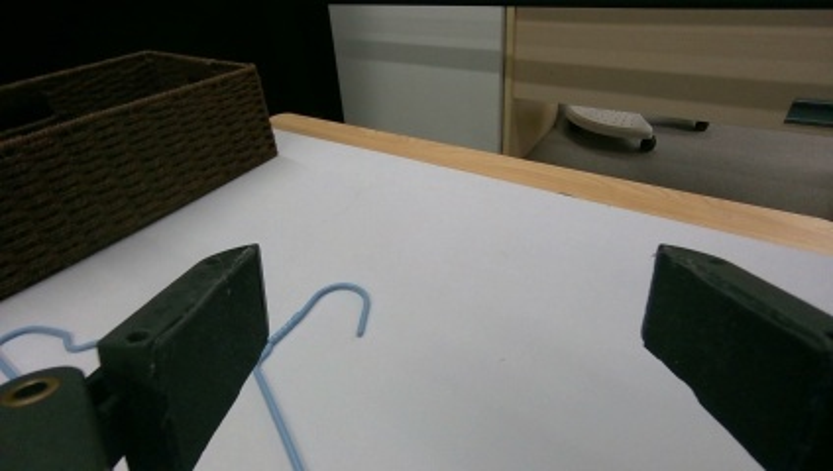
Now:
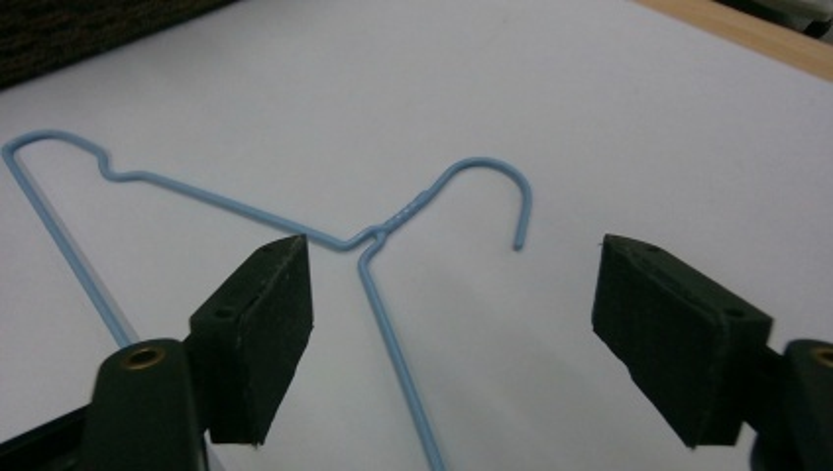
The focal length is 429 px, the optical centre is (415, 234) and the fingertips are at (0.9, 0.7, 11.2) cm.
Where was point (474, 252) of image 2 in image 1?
[333, 345]
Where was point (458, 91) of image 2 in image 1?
[323, 244]
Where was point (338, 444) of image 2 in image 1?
out of view
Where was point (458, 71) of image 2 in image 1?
[323, 231]
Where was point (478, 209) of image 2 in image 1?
[335, 317]
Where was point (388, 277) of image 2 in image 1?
[274, 374]
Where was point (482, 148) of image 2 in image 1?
[338, 276]
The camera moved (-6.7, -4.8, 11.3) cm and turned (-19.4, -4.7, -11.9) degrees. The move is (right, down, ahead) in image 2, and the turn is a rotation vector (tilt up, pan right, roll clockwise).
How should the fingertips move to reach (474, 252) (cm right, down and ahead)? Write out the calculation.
Same point in image 1: (333, 345)
Lens distortion: small
Corrected for the turn = (333, 345) rotated by (19.4, 4.7, 11.9) degrees = (365, 183)
Parallax in x = 365 - 474 = -109 px
Pixels from centre = 365 - 415 = -50 px
Depth = (focal length * move right - pixels from centre * move ahead) / parallax = (429 * (-6.7) - (-50) * 11.3) / (-109) = (-2874.3 - (-565)) / (-109) = -2309.3 / (-109) = 21.2 cm
Right of the camera = (x - centre x) * depth / focal length = (474 - 415) * 21.2 / 429 = 2.9 cm
Down from the camera = (y - centre y) * depth / focal length = (252 - 234) * 21.2 / 429 = 0.9 cm
From the fingertips = (right, down, depth) - fingertips = (2.9, 0.9, 21.2) - (0.9, 0.7, 11.2) = (2.0, 0.2, 10.0) cm
Between the fingers? no
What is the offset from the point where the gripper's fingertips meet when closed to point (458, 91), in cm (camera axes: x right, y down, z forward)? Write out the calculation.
Same point in image 1: (323, 244)
Lens distortion: small
Corrected for the turn = (323, 244) rotated by (19.4, 4.7, 11.9) degrees = (371, 79)
Parallax in x = 371 - 458 = -87 px
Pixels from centre = 371 - 415 = -44 px
Depth = (focal length * move right - pixels from centre * move ahead) / parallax = (429 * (-6.7) - (-44) * 11.3) / (-87) = (-2874.3 - (-497.2)) / (-87) = -2377.1 / (-87) = 27.3 cm
Right of the camera = (x - centre x) * depth / focal length = (458 - 415) * 27.3 / 429 = 2.7 cm
Down from the camera = (y - centre y) * depth / focal length = (91 - 234) * 27.3 / 429 = -9.1 cm
From the fingertips = (right, down, depth) - fingertips = (2.7, -9.1, 27.3) - (0.9, 0.7, 11.2) = (1.8, -9.8, 16.1) cm
Between the fingers? no
